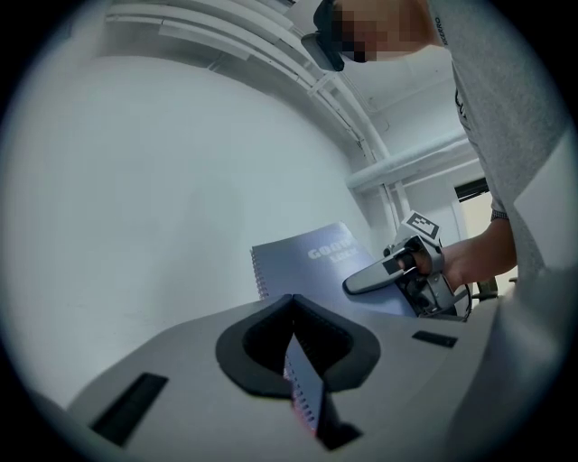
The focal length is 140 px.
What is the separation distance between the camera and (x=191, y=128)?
0.48m

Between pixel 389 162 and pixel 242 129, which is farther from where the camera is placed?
pixel 389 162

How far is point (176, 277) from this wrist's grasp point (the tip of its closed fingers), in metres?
0.45

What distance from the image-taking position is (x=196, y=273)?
39.3cm

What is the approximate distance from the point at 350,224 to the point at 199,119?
132.3 centimetres

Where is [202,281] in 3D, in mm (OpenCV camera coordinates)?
(-292, 184, 399)

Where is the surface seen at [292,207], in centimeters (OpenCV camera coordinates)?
(1.7, -11.7, 76.0)

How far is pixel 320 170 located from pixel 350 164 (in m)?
0.82

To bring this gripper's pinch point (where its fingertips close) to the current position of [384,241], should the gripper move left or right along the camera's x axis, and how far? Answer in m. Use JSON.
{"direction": "right", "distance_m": 1.083}

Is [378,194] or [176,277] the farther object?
[378,194]

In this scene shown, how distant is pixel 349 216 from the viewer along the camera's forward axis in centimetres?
120.1

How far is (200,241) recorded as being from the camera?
16.89 inches

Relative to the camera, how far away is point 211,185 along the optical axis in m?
0.50

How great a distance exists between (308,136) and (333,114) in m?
0.43

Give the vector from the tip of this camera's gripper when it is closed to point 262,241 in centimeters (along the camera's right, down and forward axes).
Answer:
(-12.6, 0.7, 48.2)

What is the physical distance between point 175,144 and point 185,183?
0.21m

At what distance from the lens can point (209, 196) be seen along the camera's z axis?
19.08 inches

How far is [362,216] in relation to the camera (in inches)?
55.44

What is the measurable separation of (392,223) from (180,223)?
1.65m

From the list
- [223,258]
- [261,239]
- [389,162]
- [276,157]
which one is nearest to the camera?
[223,258]

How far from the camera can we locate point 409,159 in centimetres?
91.3

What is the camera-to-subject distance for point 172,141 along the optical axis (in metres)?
0.42

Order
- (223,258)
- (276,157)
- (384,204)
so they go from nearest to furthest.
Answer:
(223,258) → (276,157) → (384,204)

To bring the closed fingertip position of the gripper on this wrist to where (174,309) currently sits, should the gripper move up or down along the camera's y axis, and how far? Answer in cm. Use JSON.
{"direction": "down", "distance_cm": 20.3}

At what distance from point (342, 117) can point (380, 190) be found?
0.89 m

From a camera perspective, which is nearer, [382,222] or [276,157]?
[276,157]

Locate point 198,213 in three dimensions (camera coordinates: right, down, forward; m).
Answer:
(-0.332, -0.053, 0.445)
